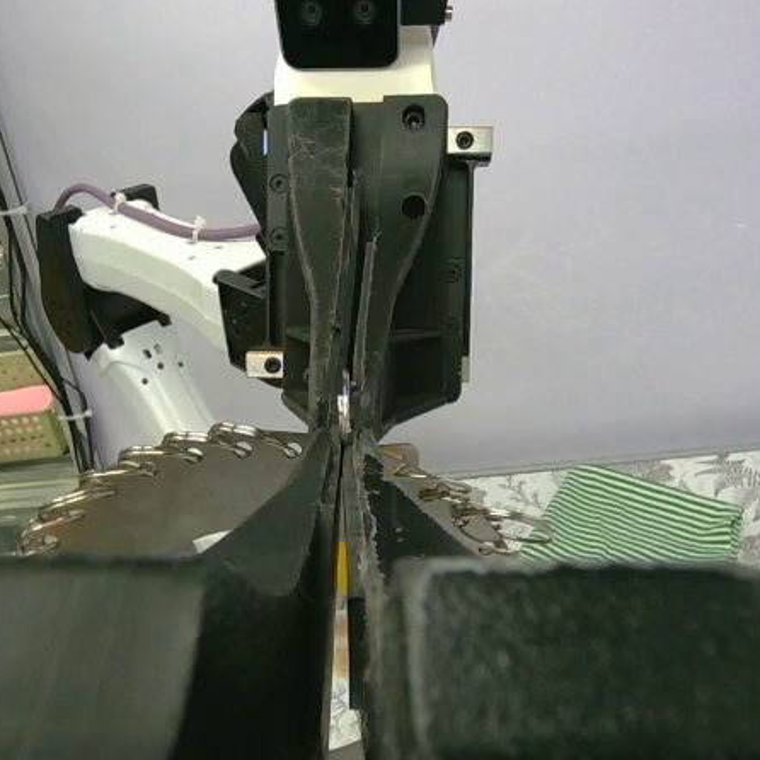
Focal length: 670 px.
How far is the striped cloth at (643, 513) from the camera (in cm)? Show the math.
Physical span ≈ 20.5 cm
Edges: (544, 513), (742, 513)
Span in the image = 742 − 544 = 198 px
Depth = focal length × physical span ÷ span in the image = 670 × 20.5 ÷ 198 = 69.4 cm
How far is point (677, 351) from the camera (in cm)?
84.8
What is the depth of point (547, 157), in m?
0.733
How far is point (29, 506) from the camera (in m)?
0.866
